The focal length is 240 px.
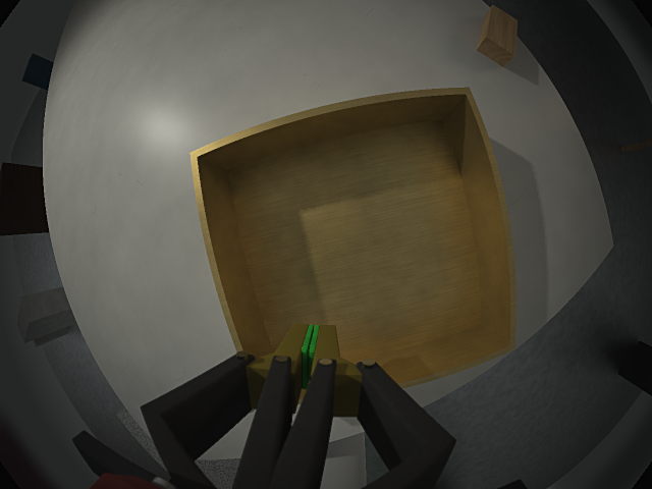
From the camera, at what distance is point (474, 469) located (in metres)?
1.071

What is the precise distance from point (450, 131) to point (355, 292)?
0.141m

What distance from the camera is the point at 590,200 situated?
0.147m

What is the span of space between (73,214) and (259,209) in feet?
0.978

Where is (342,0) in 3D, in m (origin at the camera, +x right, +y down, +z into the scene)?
(0.017, -0.245, 0.156)

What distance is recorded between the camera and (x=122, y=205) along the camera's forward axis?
192mm

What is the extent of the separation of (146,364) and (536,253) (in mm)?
420

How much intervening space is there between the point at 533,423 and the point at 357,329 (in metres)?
2.199

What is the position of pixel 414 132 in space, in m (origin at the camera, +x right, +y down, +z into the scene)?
(0.066, -0.083, 0.161)

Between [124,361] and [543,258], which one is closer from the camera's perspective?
[543,258]

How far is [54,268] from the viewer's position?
1293 mm

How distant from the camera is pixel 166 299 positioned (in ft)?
0.633

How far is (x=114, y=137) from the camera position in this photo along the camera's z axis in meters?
0.188

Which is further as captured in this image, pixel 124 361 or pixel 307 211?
pixel 124 361

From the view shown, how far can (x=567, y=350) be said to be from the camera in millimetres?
950

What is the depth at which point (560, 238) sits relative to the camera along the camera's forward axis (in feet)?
0.511

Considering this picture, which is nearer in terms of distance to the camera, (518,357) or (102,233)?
(102,233)
